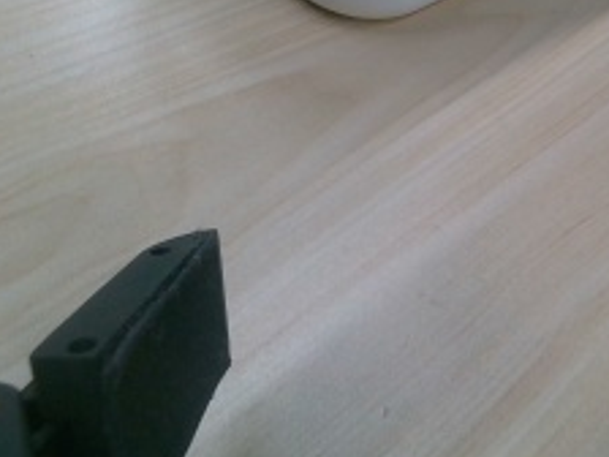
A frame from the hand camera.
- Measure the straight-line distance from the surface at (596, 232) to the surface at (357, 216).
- 7.2 centimetres
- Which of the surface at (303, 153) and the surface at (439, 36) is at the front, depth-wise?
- the surface at (303, 153)
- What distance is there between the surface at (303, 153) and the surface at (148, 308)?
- 10.3 centimetres
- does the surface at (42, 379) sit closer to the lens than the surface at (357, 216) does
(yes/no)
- yes
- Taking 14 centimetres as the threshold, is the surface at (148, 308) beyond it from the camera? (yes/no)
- no
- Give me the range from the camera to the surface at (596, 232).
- 16.6 centimetres
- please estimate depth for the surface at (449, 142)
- 18.1 centimetres
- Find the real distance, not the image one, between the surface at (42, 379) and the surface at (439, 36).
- 17.7 centimetres
